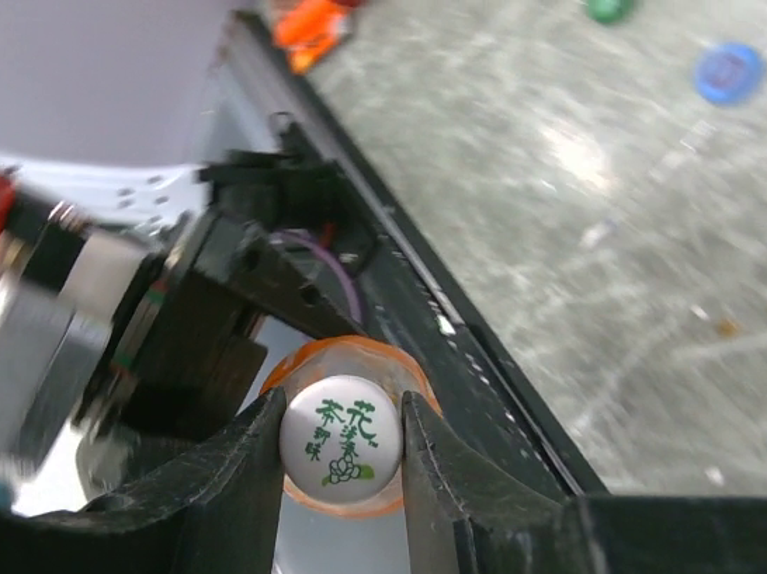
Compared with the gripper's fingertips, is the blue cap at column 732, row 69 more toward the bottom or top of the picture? Top.
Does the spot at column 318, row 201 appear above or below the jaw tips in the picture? Above.
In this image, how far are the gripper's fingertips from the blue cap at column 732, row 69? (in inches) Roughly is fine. Approximately 13 in.
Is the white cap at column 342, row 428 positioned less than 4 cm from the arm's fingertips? Yes.
